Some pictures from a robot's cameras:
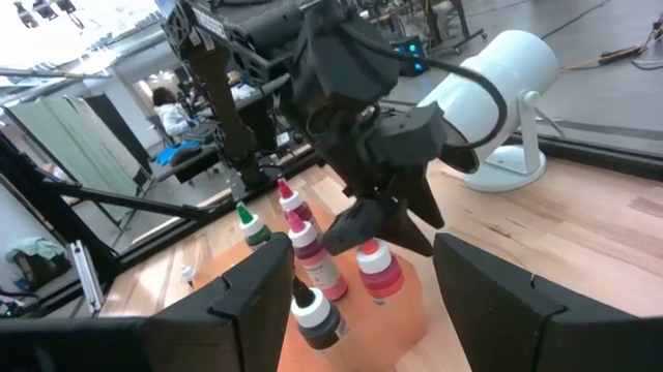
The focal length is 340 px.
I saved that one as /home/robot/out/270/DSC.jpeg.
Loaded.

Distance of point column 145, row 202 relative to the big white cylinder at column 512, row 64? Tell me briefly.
Straight line: 71.0cm.
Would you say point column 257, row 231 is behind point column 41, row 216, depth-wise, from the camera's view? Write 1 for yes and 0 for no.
0
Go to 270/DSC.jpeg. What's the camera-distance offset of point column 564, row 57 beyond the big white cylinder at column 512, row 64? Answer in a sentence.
The gap is 249.4cm.
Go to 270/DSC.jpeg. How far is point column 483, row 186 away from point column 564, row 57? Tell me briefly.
Best guess: 322.9cm.
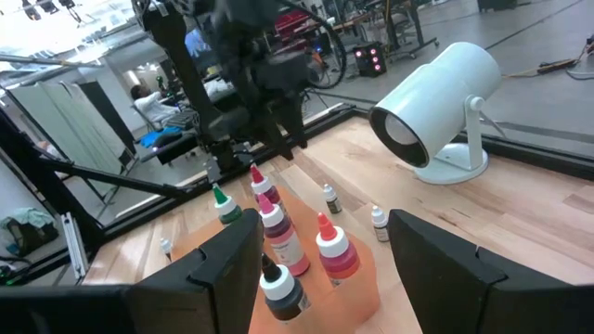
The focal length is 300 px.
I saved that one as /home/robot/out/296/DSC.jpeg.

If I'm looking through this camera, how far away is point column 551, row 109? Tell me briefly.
About 200.2cm from the camera.
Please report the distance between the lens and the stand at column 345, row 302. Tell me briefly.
About 27.3cm from the camera.
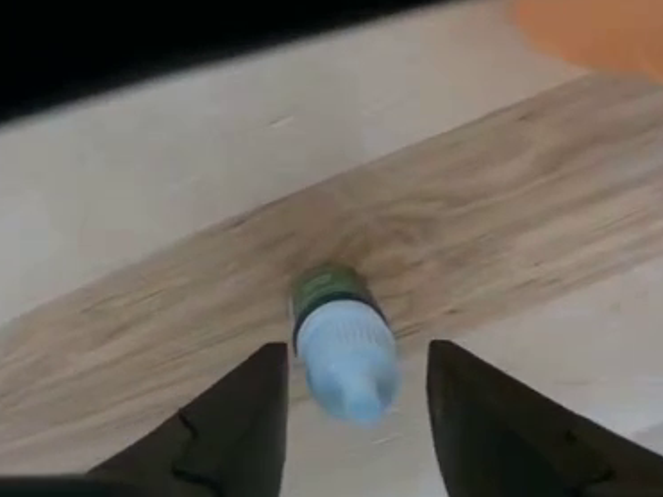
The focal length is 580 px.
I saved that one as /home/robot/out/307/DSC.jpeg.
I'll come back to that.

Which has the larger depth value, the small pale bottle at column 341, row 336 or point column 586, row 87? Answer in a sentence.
Point column 586, row 87 is the more distant one.
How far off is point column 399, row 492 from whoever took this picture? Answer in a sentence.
It's 15.0cm away.
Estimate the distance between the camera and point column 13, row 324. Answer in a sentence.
The camera is 13.1cm from point column 13, row 324.
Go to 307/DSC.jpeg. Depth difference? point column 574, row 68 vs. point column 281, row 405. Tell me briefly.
Around 3.8cm deeper.
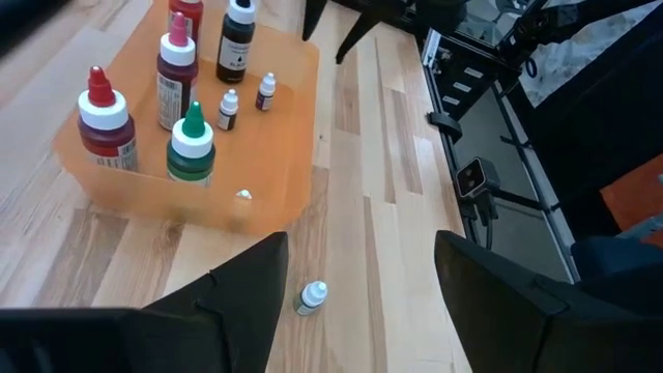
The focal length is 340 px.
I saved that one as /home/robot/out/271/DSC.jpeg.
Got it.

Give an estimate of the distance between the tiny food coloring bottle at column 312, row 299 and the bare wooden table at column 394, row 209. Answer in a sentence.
The distance is about 17.6cm.
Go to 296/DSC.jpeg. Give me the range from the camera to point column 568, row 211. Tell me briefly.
Roughly 31.8cm.
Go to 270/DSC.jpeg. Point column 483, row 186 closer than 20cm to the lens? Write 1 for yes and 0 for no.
0
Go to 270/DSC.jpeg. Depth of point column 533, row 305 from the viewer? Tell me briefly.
Somewhere near 6.2cm.
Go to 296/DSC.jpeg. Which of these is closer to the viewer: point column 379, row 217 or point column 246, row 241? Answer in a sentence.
Point column 246, row 241 is closest.
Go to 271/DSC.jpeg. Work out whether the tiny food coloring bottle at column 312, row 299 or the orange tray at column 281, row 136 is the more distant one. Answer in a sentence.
The orange tray lies farther out.
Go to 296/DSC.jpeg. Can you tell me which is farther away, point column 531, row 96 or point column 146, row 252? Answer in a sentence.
That would be point column 531, row 96.
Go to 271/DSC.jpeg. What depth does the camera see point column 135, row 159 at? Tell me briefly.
Roughly 27.4cm.
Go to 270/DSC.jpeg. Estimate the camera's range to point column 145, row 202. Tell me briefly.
About 71.3cm from the camera.
